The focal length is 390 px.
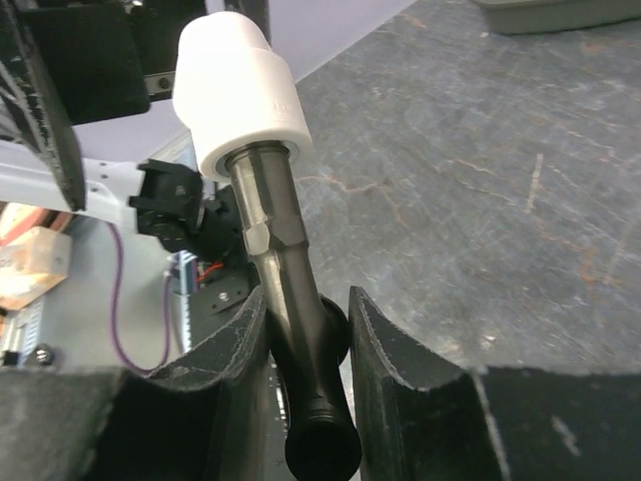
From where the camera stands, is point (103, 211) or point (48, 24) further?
point (103, 211)

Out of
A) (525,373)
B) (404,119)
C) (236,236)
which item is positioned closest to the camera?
(525,373)

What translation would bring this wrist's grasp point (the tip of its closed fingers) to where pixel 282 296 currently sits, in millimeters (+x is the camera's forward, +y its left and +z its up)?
(-35, 8, 5)

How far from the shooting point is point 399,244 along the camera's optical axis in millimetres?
418

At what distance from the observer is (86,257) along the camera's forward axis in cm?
72.6

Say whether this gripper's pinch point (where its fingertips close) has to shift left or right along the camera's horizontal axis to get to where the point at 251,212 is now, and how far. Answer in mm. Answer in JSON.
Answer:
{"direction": "left", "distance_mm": 18}

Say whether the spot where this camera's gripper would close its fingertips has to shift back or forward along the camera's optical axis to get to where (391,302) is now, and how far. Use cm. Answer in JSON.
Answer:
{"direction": "forward", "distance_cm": 24.5}

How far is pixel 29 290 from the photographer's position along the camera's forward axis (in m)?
0.713

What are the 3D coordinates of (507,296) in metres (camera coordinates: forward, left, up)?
(0.343, -0.166, -0.048)

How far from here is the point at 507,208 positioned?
377 millimetres

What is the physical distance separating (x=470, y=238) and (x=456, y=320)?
0.269 ft

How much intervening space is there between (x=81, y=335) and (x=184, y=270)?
8.77 inches

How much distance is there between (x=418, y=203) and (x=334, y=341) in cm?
33.6

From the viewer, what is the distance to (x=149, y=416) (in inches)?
1.51

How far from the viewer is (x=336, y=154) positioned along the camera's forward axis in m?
0.525

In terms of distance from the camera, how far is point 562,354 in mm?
304

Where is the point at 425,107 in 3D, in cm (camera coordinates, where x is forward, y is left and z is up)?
(48.4, -13.2, 16.6)

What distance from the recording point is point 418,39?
0.544 m

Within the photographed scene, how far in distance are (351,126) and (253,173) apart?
440 millimetres

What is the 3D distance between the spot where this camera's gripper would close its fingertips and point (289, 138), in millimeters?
59

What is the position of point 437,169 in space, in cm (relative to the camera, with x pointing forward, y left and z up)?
(43.5, -13.2, 8.0)

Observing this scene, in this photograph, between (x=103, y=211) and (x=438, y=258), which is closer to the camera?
(x=438, y=258)

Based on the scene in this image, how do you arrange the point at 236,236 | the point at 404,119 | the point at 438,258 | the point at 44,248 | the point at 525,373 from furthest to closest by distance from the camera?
the point at 44,248 → the point at 236,236 → the point at 404,119 → the point at 438,258 → the point at 525,373

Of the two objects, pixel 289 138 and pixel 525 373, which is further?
pixel 289 138

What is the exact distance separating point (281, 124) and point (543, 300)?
11.83 inches

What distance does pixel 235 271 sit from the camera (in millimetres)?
505

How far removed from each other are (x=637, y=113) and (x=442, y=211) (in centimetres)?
19.2
